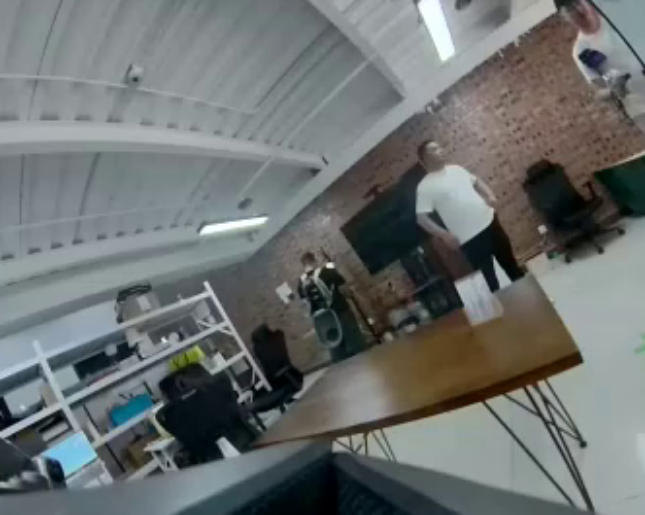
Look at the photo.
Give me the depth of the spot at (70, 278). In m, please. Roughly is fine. 2.58 m
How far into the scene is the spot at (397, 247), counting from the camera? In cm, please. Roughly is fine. 302 cm
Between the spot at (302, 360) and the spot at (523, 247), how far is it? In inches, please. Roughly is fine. 149 in
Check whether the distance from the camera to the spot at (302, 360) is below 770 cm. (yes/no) yes
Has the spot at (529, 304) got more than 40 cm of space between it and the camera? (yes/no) yes
